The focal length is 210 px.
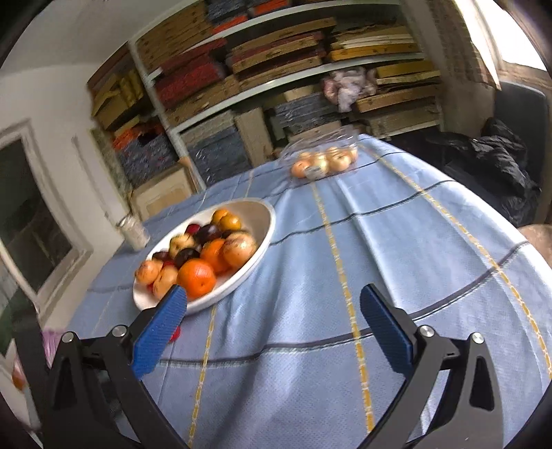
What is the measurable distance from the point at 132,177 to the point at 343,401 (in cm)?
192.7

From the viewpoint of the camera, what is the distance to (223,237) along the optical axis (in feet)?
0.939

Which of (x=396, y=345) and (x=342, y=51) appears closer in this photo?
(x=396, y=345)

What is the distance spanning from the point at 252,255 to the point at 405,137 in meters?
1.387

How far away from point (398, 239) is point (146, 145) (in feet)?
5.689

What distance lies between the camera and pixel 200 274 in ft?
0.747

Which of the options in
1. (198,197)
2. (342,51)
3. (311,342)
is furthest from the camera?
(342,51)

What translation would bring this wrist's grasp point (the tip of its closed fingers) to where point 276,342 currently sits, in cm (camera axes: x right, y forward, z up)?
(0.2, 3.6, -6.3)

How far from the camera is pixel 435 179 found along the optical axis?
0.845ft

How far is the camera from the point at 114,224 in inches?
51.11

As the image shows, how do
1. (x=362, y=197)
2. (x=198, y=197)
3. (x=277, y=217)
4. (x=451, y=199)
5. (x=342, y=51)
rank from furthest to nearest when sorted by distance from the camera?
(x=342, y=51), (x=198, y=197), (x=277, y=217), (x=362, y=197), (x=451, y=199)

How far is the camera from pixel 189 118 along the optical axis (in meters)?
1.196

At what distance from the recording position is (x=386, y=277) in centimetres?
18.2

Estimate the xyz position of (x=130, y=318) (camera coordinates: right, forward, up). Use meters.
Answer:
(-0.241, 0.274, -0.153)

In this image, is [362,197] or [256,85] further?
[256,85]

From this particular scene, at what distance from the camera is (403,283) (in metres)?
0.167

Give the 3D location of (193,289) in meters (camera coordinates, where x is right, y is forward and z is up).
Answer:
(-0.091, 0.223, -0.071)

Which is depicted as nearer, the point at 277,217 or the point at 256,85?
the point at 277,217

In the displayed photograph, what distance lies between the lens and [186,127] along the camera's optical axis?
1.236 metres

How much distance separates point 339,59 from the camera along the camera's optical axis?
90.8cm

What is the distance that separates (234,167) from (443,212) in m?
1.352

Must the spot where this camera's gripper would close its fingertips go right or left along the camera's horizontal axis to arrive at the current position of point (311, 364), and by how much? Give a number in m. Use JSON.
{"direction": "right", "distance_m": 0.030}

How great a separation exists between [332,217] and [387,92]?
1204mm

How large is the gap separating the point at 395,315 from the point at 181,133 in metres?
1.570

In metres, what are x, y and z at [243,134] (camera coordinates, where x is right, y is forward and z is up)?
(-0.192, 1.293, 0.613)

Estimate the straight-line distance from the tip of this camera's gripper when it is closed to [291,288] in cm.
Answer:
9.5

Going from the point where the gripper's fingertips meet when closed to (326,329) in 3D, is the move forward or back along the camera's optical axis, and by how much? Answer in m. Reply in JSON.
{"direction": "forward", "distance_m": 0.038}
